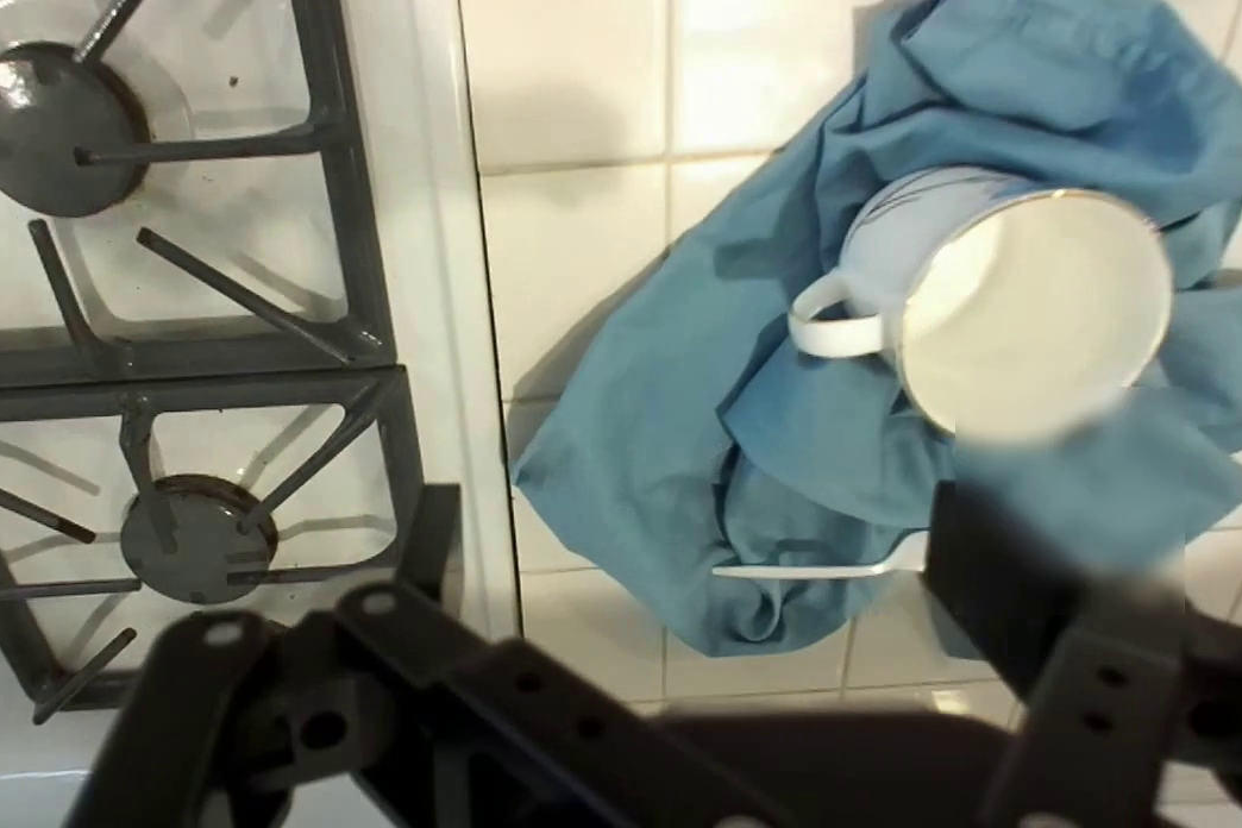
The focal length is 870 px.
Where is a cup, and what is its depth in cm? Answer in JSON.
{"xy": [1036, 312], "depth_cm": 31.1}
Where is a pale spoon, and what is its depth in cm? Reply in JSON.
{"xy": [807, 571], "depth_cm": 46.5}
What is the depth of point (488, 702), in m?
0.088
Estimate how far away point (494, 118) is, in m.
0.370
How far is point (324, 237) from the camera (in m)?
0.408
